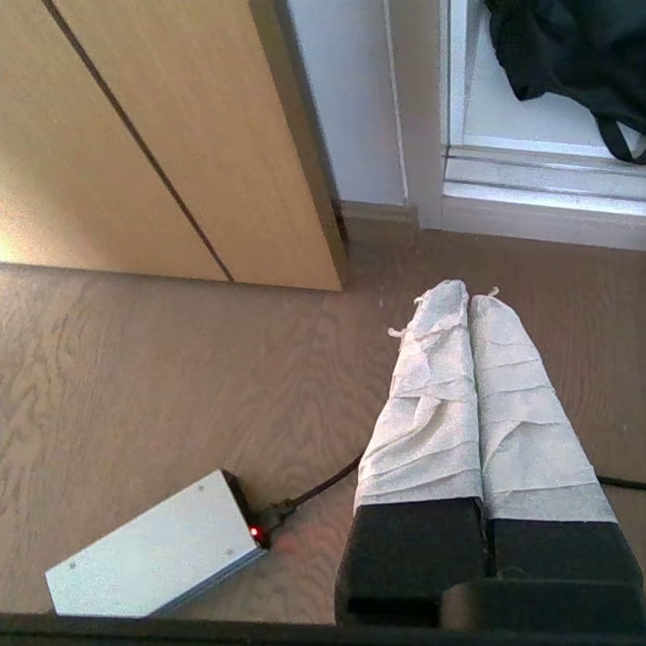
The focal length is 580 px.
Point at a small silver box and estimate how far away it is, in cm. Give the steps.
Location: (185, 545)
Opposite edges: (131, 521), (178, 603)
Span in the image = sqrt((178 - 131)^2 + (603 - 521)^2) = 95 px
Actual span ≈ 10.6 cm
Depth = focal length * actual span / span in the image = 580 * 10.6 / 95 = 64.7 cm
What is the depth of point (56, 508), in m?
0.72
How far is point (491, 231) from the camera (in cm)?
83.9
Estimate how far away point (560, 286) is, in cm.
80.6
